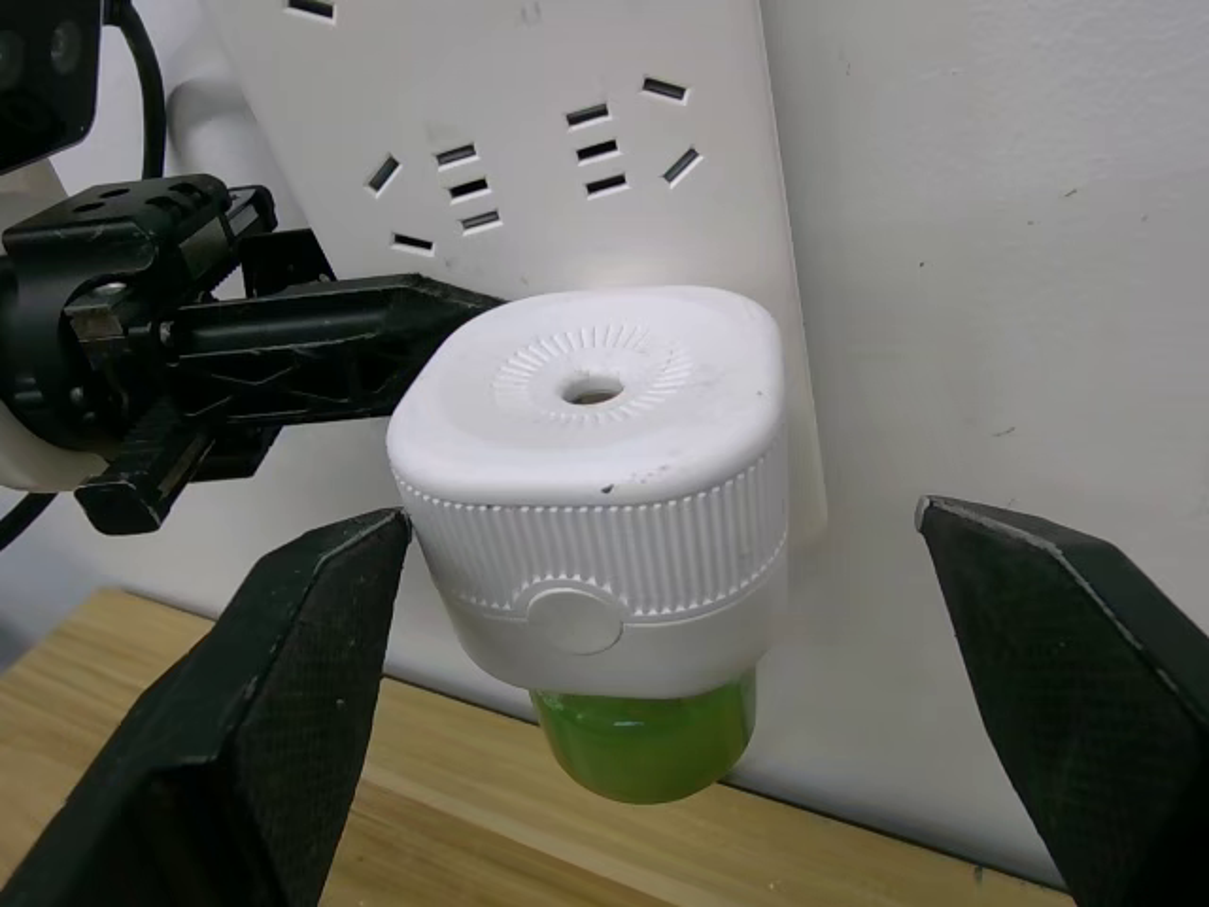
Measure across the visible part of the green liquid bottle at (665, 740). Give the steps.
Actual span ≈ 3.5 cm
Edges: (554, 752), (751, 732)
Span in the image = √((751 − 554)² + (752 − 732)²) = 198 px
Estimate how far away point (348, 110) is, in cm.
12.4
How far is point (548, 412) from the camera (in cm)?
10.0
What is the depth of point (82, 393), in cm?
13.0
